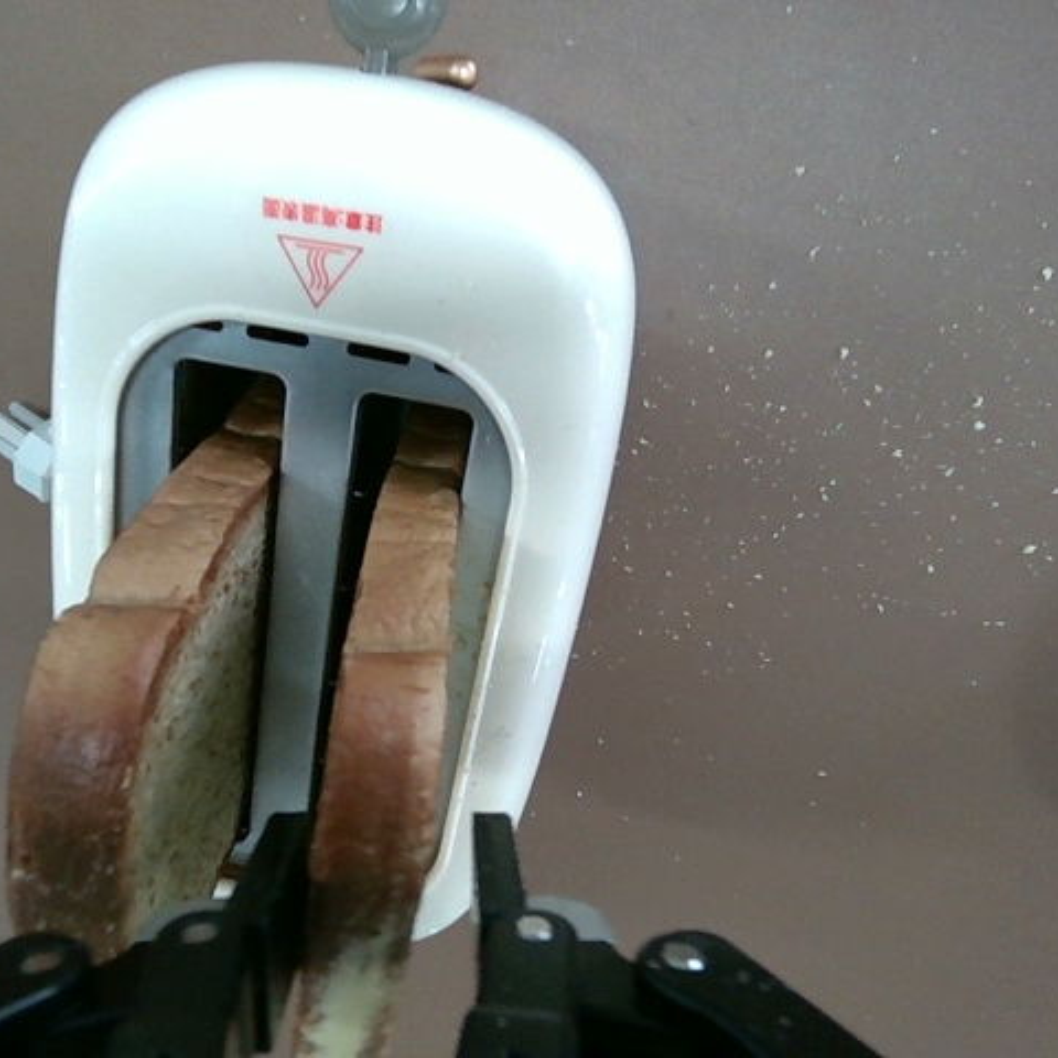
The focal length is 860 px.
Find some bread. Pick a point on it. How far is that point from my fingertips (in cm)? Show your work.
Where the fingertips would meet: at (388, 861), depth ~ 16.4 cm
Bread: at (378, 805), depth ~ 13.0 cm
Ahead = object depth - fingertip depth = 13.0 - 16.4 = -3.4 cm
Right of the fingertips ~ 0.1 cm
Down from the fingertips ~ -2.1 cm
Total distance = sqrt(ahead**2 + right**2 + down**2) = sqrt((-3.4)**2 + 0.1**2 + (-2.1)**2) = 4.0 cm
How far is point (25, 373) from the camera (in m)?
0.36
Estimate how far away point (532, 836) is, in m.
0.41
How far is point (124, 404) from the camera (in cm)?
18.8
